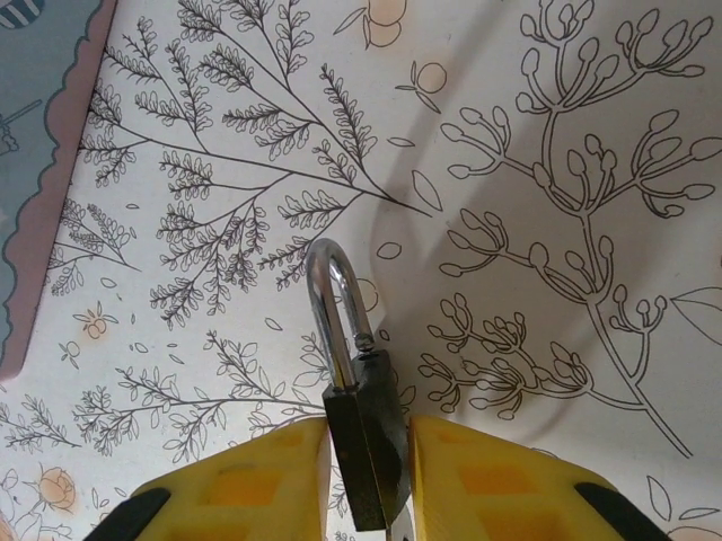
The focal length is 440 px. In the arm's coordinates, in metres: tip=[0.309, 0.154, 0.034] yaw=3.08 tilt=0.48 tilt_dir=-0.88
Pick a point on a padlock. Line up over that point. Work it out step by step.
Padlock: pixel (361, 434)
Spot straight below the gripper: (369, 437)
Error right in the picture ≈ -0.001 m
Error up in the picture ≈ 0.002 m
Picture right, in the arm's axes = (cos(yaw), sin(yaw)) = (cos(3.08), sin(3.08)) = (-0.998, 0.062)
Picture up, in the arm's axes = (-sin(yaw), cos(yaw)) = (-0.062, -0.998)
Move = error right · picture right + error up · picture up = -0.001 · (-0.998, 0.062) + 0.002 · (-0.062, -0.998) = (0.001, -0.002) m
New position = tip + move = (0.309, 0.154) + (0.001, -0.002) = (0.310, 0.152) m
Length of the move = √(0.001² + (-0.002)²) = 0.002 m
Lined up before the move (within 0.02 m)? 0.002 < 0.02, so yes
